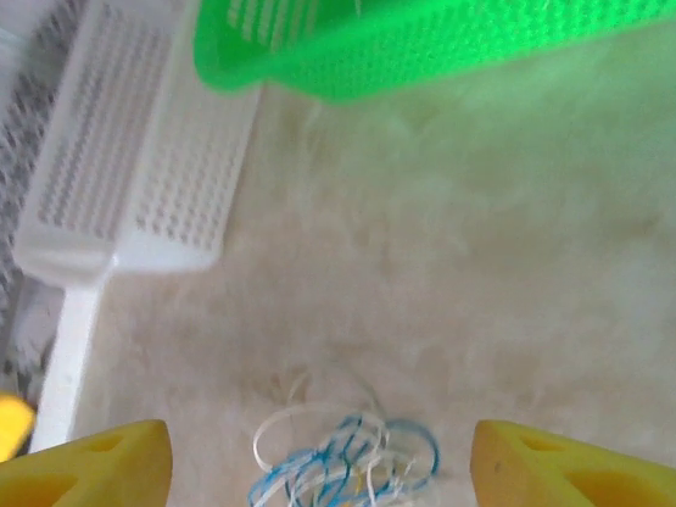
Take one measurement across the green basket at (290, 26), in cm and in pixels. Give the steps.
Actual span ≈ 24.8 cm
Opposite edges: (196, 32), (609, 32)
Span in pixels = 609 − 196 = 413 px
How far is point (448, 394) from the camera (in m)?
0.244
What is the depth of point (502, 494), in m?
0.080
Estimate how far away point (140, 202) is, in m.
0.324
